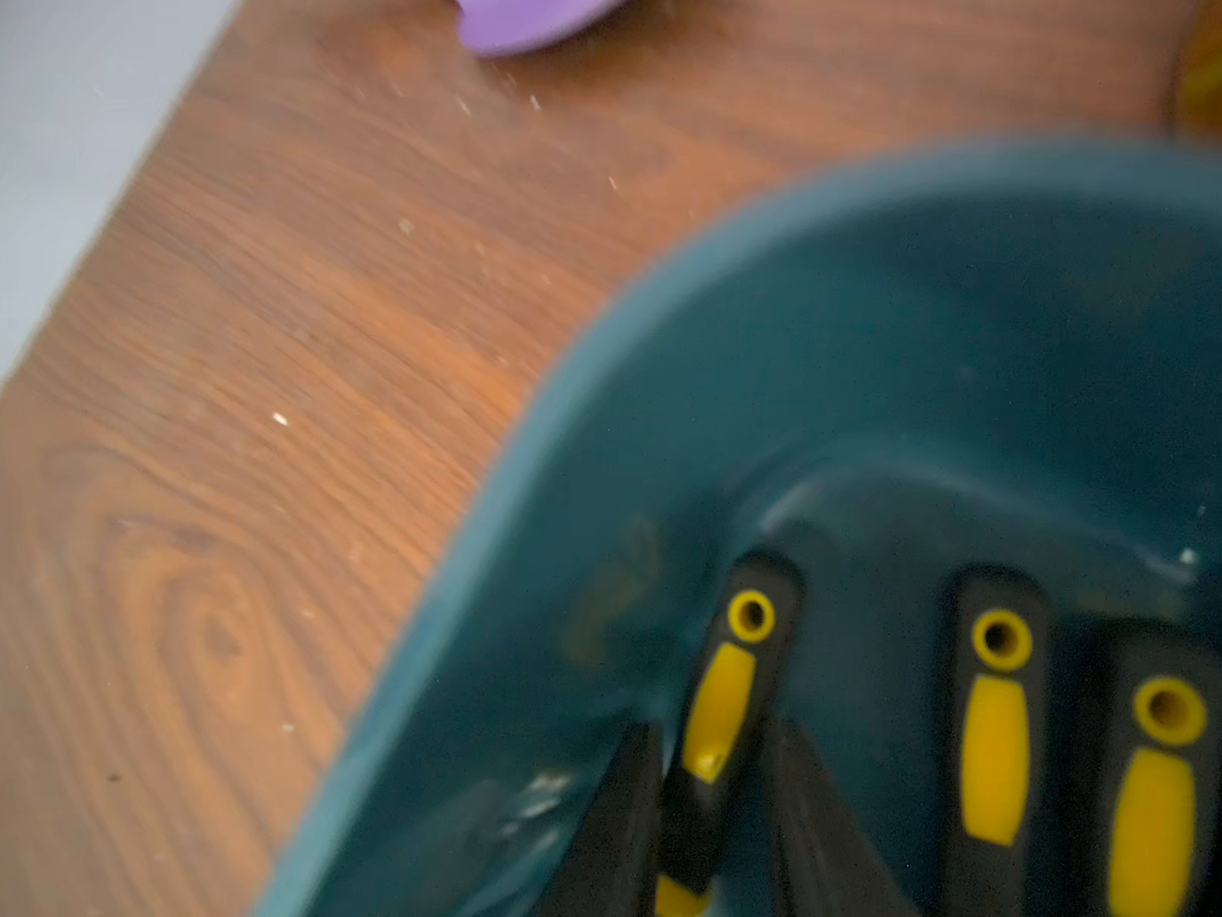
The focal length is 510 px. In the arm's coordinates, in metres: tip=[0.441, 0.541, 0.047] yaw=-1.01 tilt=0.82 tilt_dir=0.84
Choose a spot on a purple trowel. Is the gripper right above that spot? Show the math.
Purple trowel: pixel (502, 36)
Where the gripper would land: (687, 754)
Error right in the image: about -0.066 m
Error up in the image: about 0.198 m
Image right, in the arm's axes = (cos(yaw), sin(yaw)) = (cos(-1.01), sin(-1.01)) = (0.532, -0.847)
Image up, in the arm's axes = (-sin(yaw), cos(yaw)) = (0.847, 0.532)
Move = error right * image right + error up * image up = -0.066 * (0.532, -0.847) + 0.198 * (0.847, 0.532) = (0.133, 0.161) m
Target = tip + move = (0.441, 0.541) + (0.133, 0.161) = (0.574, 0.702) m
Length of the move = sqrt(0.133^2 + 0.161^2) = 0.209 m
Lined up (within 0.02 m)? 0.209 >= 0.02, so no
